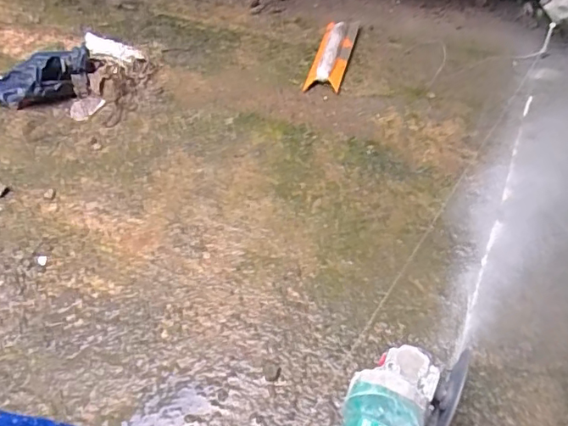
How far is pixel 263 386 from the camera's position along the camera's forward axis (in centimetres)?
55.4

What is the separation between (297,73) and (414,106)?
0.655 feet

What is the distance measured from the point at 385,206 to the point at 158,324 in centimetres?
32.0

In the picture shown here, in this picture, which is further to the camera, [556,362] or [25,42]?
[25,42]

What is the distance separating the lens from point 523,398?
0.522m

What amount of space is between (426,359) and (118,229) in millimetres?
428

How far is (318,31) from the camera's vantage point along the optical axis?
922mm

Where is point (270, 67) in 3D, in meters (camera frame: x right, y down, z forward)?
(-0.024, -0.246, 0.883)

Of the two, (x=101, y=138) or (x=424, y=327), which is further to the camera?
(x=101, y=138)

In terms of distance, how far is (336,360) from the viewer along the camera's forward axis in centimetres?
56.3

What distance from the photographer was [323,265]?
640mm

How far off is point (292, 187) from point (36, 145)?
41.7 centimetres

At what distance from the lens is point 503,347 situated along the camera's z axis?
1.814 ft

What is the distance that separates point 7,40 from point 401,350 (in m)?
0.939

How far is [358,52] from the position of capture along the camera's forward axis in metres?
0.875

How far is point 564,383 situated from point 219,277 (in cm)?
39.0

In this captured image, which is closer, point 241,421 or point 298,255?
point 241,421

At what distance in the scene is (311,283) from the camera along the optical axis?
0.626m

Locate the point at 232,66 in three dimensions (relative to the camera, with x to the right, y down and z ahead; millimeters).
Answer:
(-88, -251, 896)

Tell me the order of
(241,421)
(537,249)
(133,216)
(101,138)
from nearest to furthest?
(241,421) < (537,249) < (133,216) < (101,138)

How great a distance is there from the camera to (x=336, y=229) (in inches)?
26.27

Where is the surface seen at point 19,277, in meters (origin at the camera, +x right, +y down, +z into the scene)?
(-0.337, 0.081, 0.664)

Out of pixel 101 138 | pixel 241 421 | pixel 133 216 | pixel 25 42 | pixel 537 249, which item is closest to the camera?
pixel 241 421
